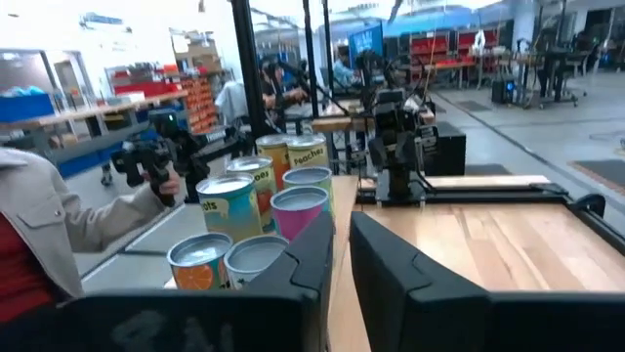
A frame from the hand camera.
Prompt: How much farther forward along the gripper's pointing direction is the can at (196, 254) than the fingertips, in metres? Roughly is fine. Answer in a sentence.
Response: In the gripper's forward direction, the gap from the tips to the can at (196, 254) measures 0.17 meters.

Prompt: What lateral correction lines the TCP up with the can at (196, 254), in metres? Roughly is fine. Answer in a sentence.
Response: Taken left-right from the claw, the can at (196, 254) is located 0.13 meters left.

Prompt: wrist camera vertical offset from the gripper axis to the can at (196, 254)
Answer in metres. Roughly is fine. Answer in a sentence.
Response: Looking through the wrist camera, the vertical separation between the gripper's forward line and the can at (196, 254) is 0.13 meters down.

